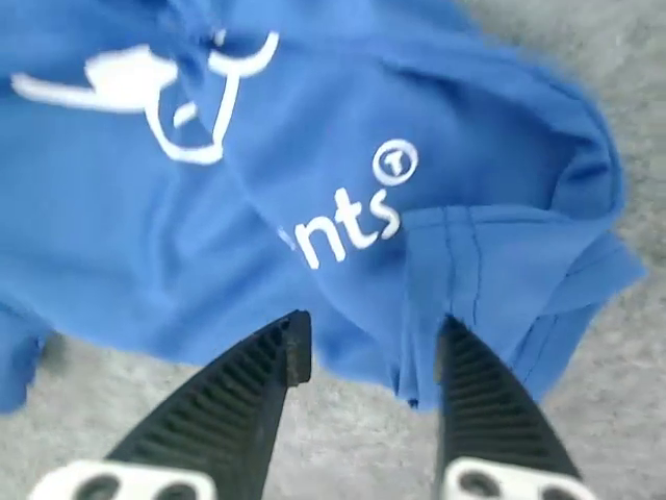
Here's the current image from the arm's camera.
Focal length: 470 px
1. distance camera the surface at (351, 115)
13.4 cm
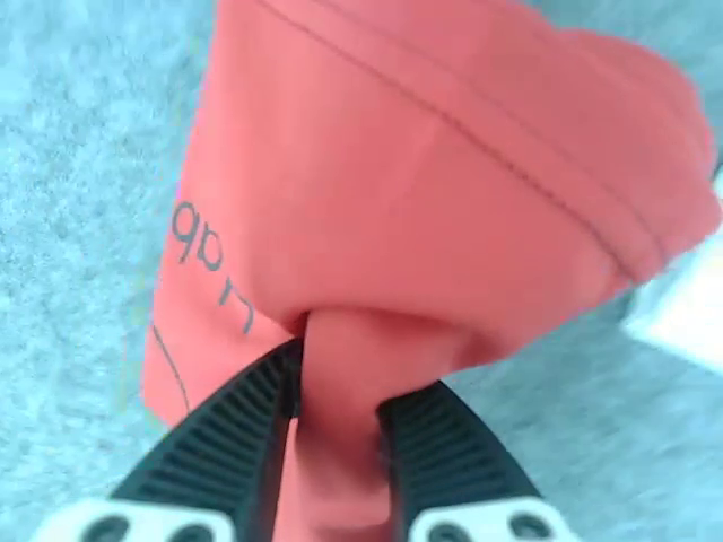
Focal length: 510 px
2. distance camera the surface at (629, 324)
19.4 cm
